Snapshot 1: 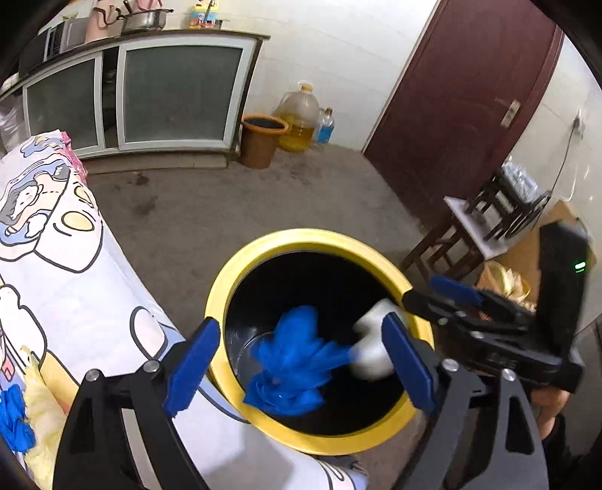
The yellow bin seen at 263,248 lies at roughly 0.268 m from the camera.
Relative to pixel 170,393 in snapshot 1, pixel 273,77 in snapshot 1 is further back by 1.155 m.
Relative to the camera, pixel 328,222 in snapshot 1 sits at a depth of 1.138 m.
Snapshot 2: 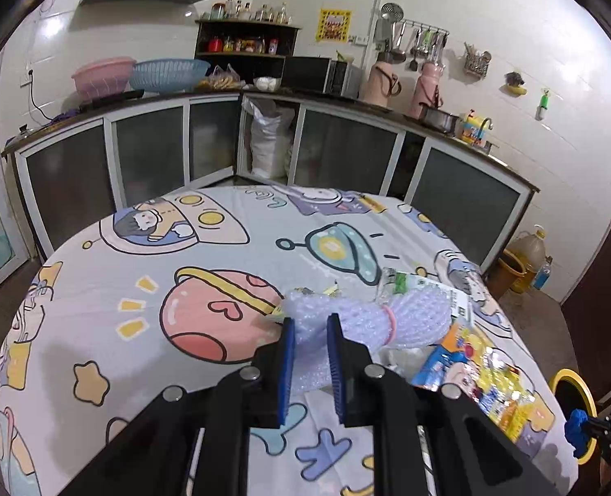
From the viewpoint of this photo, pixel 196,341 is 0.243 m away.
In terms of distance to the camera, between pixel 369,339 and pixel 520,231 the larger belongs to pixel 520,231.
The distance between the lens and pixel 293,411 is 0.203 m.
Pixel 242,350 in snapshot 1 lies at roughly 0.313 m from the camera.
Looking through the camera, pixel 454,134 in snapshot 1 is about 1.046 m away.
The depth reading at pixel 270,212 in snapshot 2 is 0.483 m.
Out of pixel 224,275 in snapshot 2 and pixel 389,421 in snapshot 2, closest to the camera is pixel 389,421 in snapshot 2.
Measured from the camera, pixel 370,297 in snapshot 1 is 0.335 m away.
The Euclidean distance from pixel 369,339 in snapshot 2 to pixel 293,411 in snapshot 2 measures 0.132 m.
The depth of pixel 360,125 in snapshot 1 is 1.695 m.
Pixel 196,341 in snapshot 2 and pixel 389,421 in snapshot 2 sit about 0.245 m from each other.
